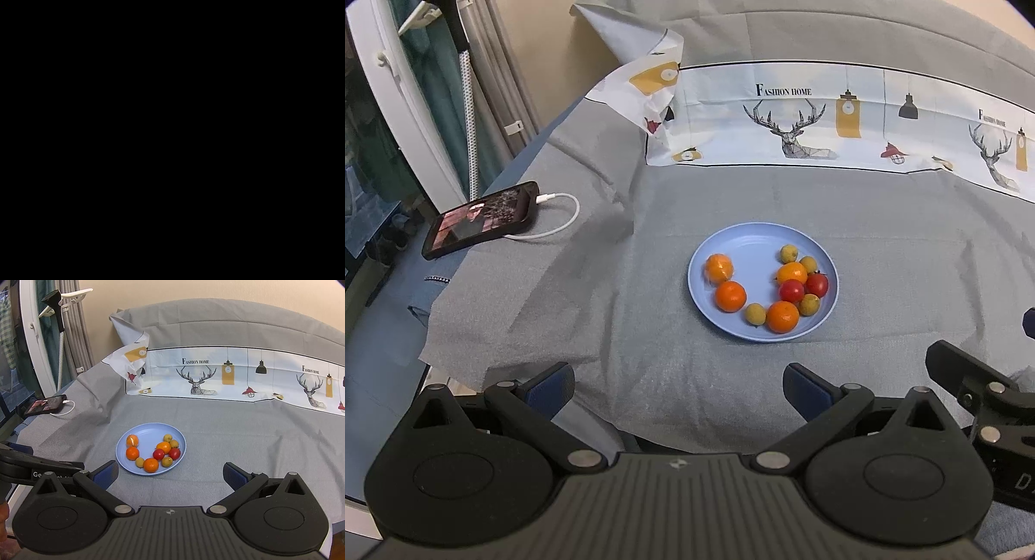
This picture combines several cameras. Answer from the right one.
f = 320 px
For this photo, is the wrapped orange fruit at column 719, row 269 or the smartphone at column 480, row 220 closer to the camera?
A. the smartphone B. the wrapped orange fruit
A
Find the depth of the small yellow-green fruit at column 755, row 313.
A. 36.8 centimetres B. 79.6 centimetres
A
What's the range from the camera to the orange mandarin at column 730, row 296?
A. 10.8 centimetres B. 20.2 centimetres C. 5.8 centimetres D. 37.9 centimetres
D
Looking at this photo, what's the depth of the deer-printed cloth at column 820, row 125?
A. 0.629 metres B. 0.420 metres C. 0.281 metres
A
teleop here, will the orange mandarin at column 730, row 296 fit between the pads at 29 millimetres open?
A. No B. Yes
A
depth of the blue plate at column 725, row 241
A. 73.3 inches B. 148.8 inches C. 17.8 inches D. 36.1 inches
C
